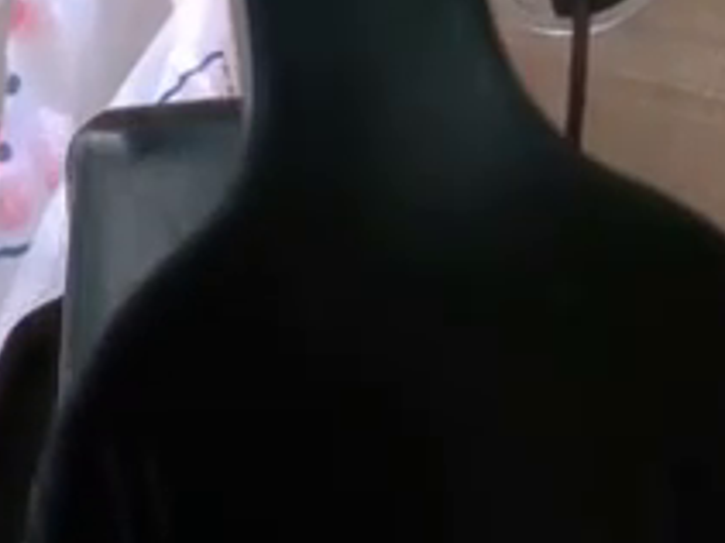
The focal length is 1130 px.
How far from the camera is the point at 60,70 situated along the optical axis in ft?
1.286

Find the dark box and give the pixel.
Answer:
(146,197)

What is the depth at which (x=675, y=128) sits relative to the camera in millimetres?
366

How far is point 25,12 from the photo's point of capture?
1.281ft

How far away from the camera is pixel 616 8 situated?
385 mm

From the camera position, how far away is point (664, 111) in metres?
0.369
